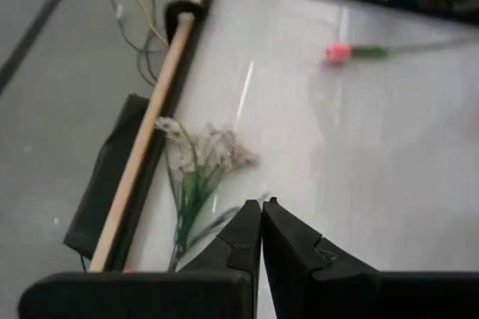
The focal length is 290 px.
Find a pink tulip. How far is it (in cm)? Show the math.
Location: (340, 50)
Edge pixels: (326, 53), (350, 53)
Size in the image = 350 - 326 = 24 px
True size ~ 4.2 cm
Depth = focal length * true size / size in the image = 290 * 4.2 / 24 = 50.8 cm
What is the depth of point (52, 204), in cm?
125.1
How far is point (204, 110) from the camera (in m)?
0.461
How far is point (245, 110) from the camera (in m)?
0.466
